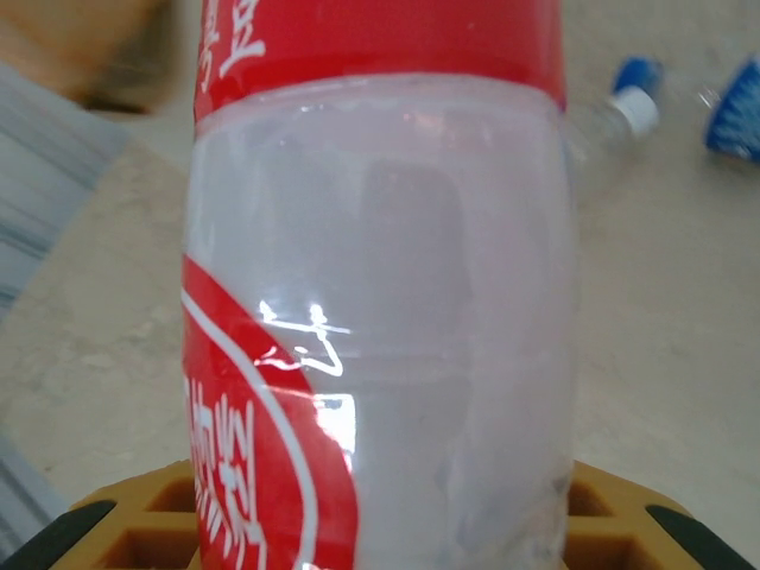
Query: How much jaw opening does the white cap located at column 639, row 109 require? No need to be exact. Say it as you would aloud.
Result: twenty-two millimetres
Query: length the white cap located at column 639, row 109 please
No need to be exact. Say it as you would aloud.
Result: thirty-five millimetres
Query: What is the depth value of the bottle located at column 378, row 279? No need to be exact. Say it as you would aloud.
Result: fifty-seven millimetres
